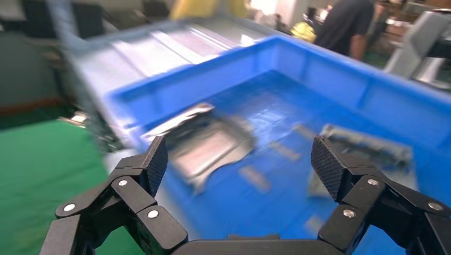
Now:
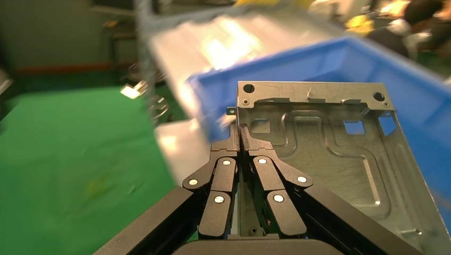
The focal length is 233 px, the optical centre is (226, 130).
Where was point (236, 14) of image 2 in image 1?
[174, 29]
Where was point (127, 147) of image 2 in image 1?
[70, 184]
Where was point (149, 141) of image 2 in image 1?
[95, 173]
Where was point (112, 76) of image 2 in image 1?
[62, 110]
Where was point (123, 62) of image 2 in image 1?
[70, 93]
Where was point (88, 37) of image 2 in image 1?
[28, 72]
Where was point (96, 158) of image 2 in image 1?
[31, 202]
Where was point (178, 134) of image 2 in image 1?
hidden
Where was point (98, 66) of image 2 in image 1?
[44, 101]
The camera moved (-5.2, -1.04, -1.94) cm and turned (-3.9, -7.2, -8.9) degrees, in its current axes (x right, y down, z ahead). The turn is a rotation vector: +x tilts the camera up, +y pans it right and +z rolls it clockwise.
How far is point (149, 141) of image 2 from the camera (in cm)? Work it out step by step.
Match in image 1: (95, 173)
Lens distortion: small
Corrected for the turn = (95, 173) rotated by (3.9, 7.2, 8.9) degrees = (128, 138)
Shift in x = 128 - 149 = -21 px
Pixels from centre = 128 - 226 = -98 px
Depth = (focal length × move right - pixels from centre × move ahead) / shift = (233 × (-5.2) - (-98) × (-1.94)) / (-21) = (-1211.6 - 190.12) / (-21) = -1401.72 / (-21) = 66.7 cm
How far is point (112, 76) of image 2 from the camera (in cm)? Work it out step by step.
Match in image 1: (62, 110)
Lens distortion: small
Corrected for the turn = (62, 110) rotated by (3.9, 7.2, 8.9) degrees = (107, 75)
Shift in x = 107 - 112 = -5 px, too small to triangulate
Depth by eye ≈ 222.9 cm
